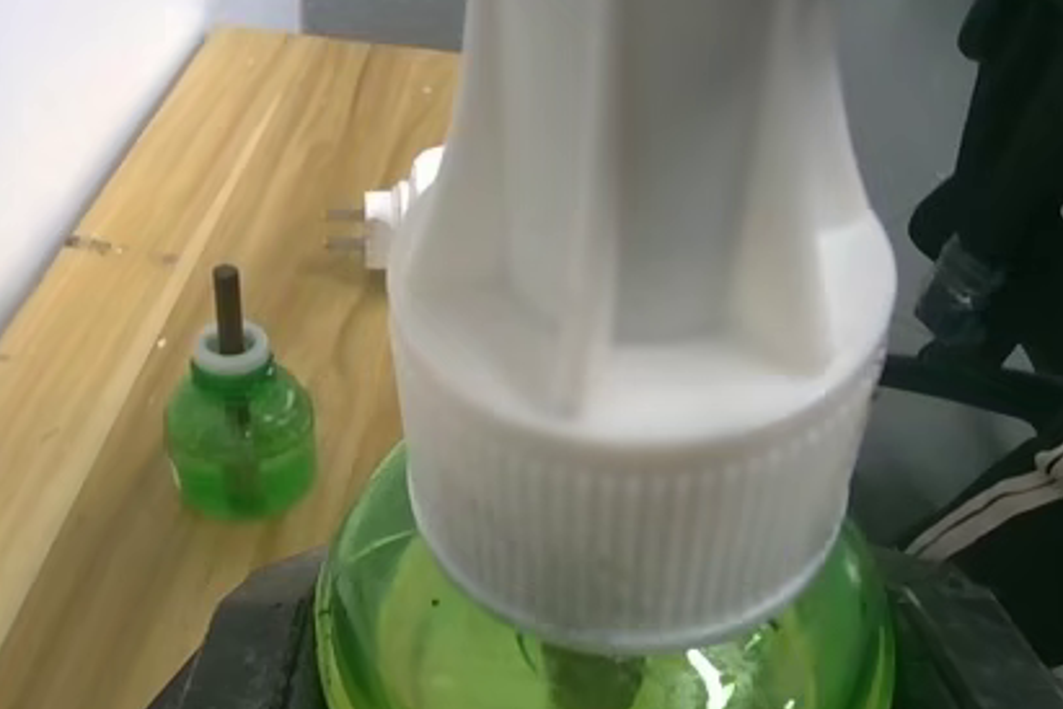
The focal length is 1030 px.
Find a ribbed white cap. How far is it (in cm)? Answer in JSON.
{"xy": [663, 415], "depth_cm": 5.4}
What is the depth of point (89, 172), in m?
0.433
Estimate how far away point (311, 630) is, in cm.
7.5
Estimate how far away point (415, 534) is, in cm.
7.0
